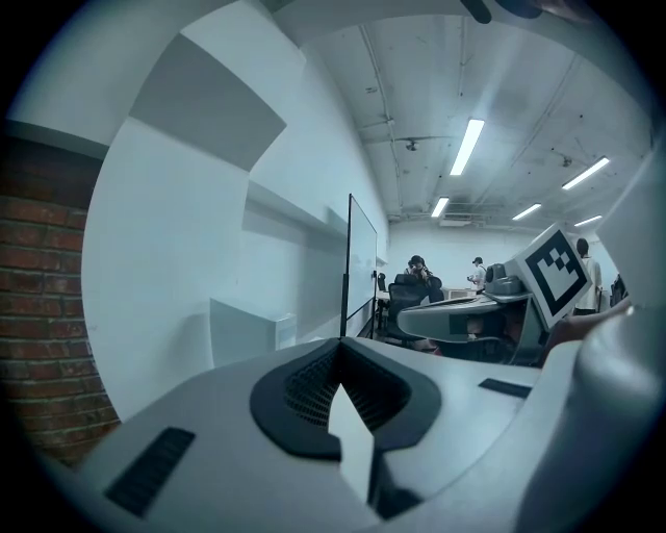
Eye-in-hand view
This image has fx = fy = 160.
Of pixel (430, 264) and pixel (198, 284), nearest the camera position is pixel (198, 284).
Pixel (466, 326) is at a depth of 10 centimetres.
How much farther pixel (437, 246) is than pixel (414, 138) from the camera: 287 centimetres.
The scene depth at pixel (313, 156) is 86 centimetres.
The estimated depth of pixel (388, 188) from the camera is 337 centimetres.
